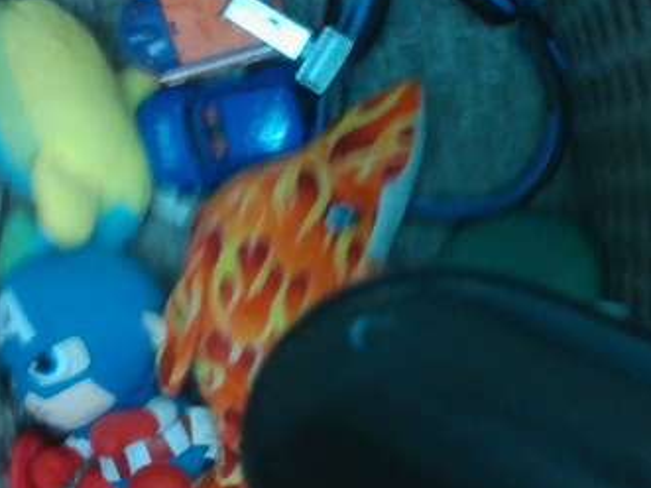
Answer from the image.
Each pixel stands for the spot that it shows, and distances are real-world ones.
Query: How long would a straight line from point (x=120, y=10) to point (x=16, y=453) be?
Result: Approximately 0.235 metres.
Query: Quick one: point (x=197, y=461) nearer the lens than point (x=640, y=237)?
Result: No
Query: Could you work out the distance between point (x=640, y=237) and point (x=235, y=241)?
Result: My estimate is 0.195 metres.
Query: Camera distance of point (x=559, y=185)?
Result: The camera is 0.638 metres from point (x=559, y=185).
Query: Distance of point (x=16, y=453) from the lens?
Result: The depth is 0.636 metres.
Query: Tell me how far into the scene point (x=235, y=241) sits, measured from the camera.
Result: Depth: 0.590 metres.
